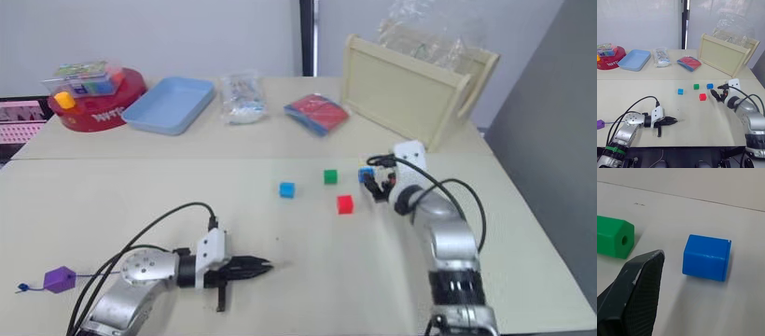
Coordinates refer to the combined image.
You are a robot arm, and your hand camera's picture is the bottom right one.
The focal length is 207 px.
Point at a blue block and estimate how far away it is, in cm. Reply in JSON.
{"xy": [707, 257], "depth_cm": 13.2}
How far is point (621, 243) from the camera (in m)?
0.15
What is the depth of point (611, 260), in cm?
16.5
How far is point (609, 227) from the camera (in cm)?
14.9
